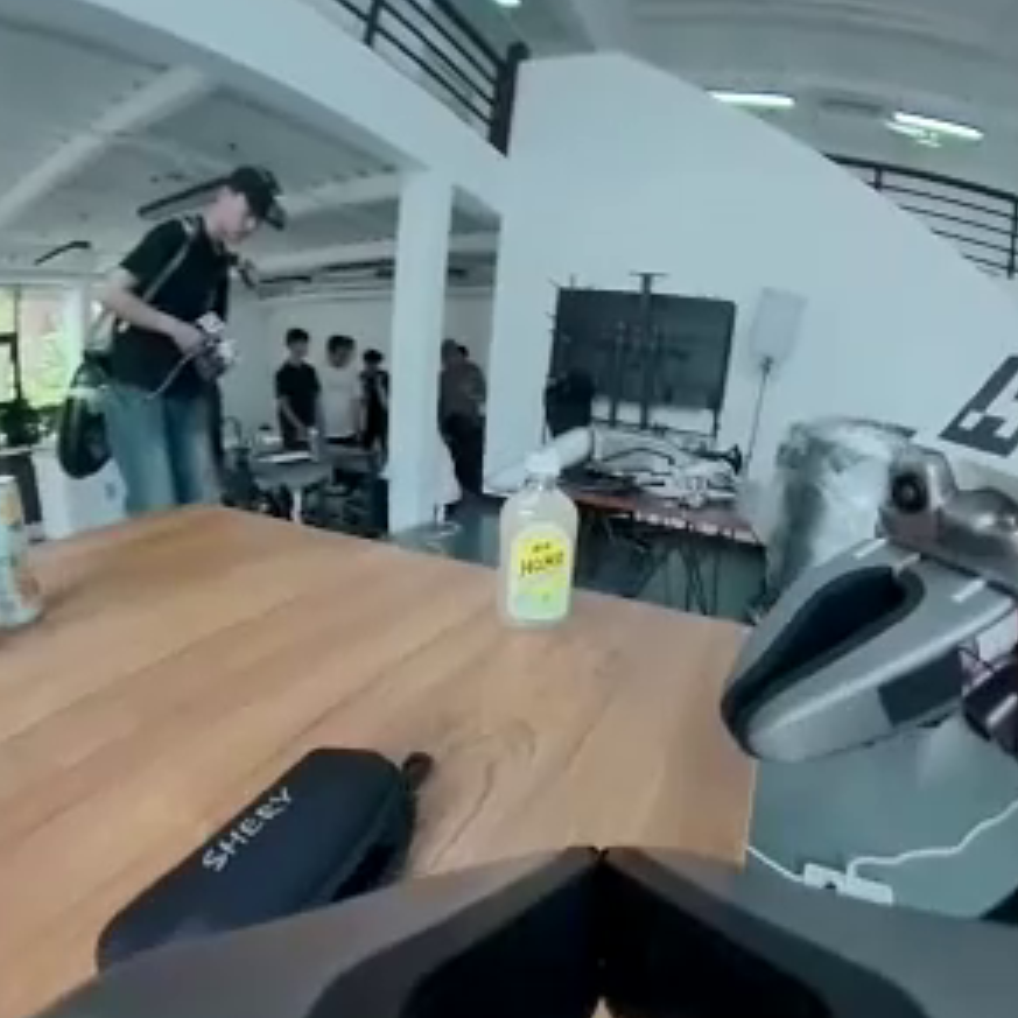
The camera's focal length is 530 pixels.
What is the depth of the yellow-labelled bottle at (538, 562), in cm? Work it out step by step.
True size: about 16.1 cm
Edges: (538, 456), (538, 624)
Size in pixels = 624 - 456 = 168 px
Depth = focal length * true size / size in pixels = 530 * 16.1 / 168 = 50.8 cm
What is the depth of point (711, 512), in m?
1.33
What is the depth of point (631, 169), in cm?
294.2
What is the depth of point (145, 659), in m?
0.37
